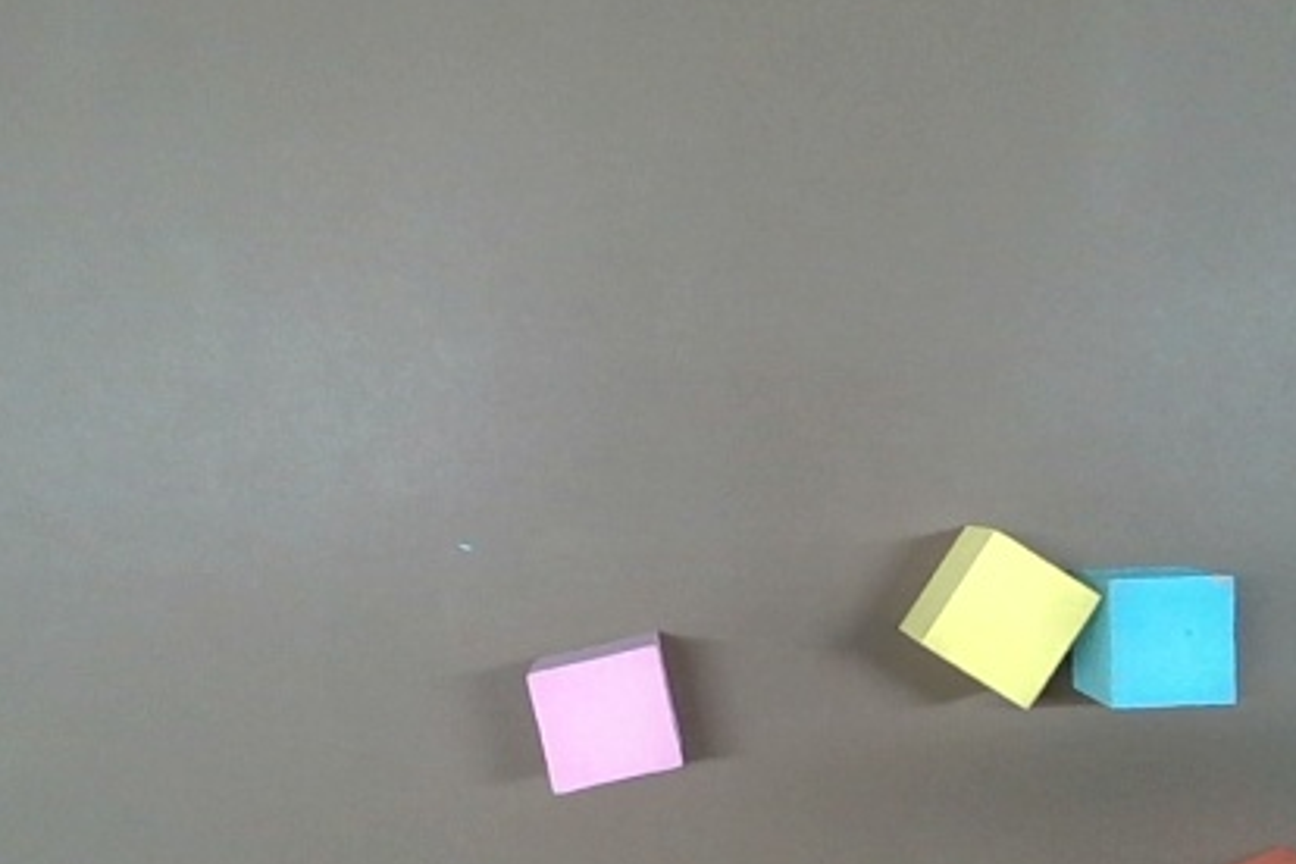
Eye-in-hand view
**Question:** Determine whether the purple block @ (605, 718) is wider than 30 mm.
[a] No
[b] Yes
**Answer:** b

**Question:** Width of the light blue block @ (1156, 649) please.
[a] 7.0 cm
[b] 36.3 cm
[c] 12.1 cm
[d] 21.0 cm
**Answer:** a

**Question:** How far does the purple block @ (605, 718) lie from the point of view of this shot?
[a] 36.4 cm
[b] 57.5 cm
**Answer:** b

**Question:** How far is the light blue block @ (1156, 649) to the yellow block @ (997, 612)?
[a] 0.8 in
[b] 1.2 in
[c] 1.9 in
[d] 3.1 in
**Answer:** d

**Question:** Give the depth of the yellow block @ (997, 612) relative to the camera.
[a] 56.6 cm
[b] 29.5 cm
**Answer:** a

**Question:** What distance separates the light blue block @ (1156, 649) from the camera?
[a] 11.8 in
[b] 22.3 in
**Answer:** b

